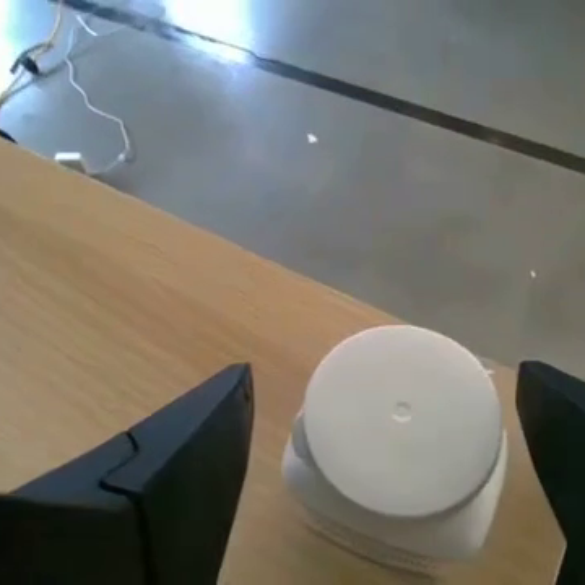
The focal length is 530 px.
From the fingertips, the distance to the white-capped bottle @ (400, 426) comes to 1.3 centimeters.
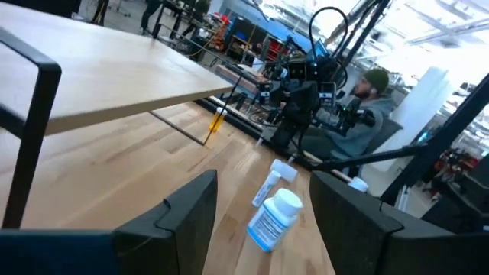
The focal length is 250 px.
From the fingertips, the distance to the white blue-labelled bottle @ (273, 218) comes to 25.2 centimeters.
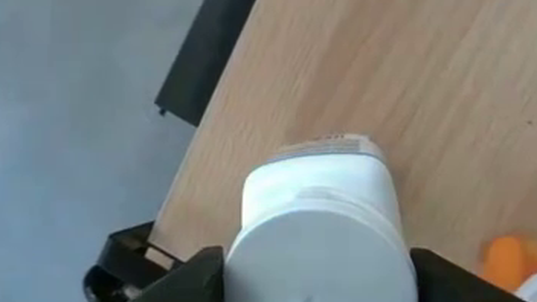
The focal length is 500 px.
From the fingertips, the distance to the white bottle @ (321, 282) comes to 1.8 centimeters.
